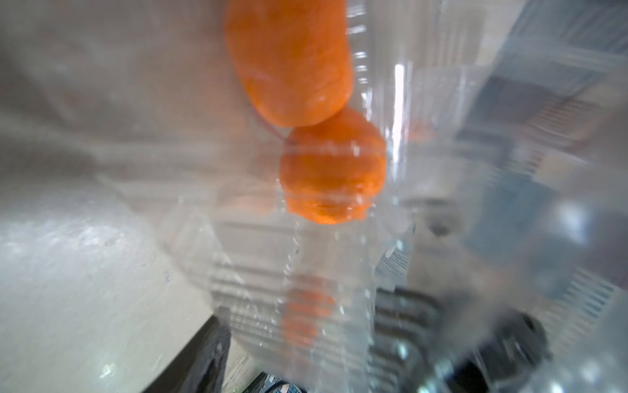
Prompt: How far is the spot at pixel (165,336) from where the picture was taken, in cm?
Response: ~15.9 cm.

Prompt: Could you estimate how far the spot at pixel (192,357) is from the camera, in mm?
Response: ~63 mm.

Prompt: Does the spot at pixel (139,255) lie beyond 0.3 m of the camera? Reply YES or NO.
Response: NO.

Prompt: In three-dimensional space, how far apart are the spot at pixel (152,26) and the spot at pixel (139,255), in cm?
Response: ~9.7 cm.

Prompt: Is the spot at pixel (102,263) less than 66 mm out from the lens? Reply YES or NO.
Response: NO.

